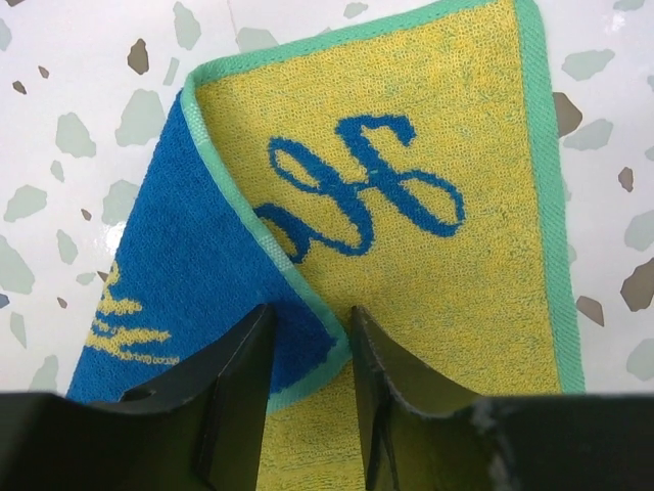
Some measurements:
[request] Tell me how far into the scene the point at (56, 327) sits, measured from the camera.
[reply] Somewhere near 16.3 cm.
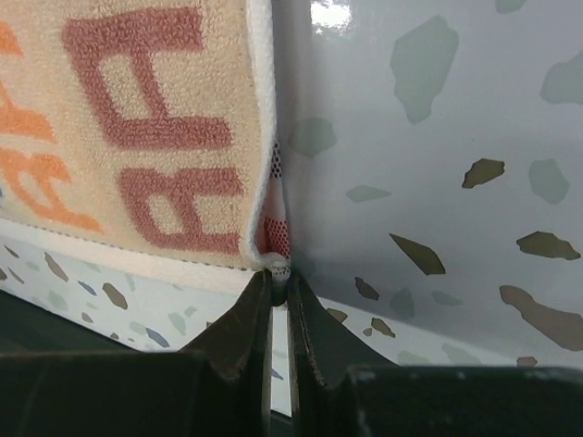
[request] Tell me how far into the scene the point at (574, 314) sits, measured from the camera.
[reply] Somewhere near 11.1 cm.
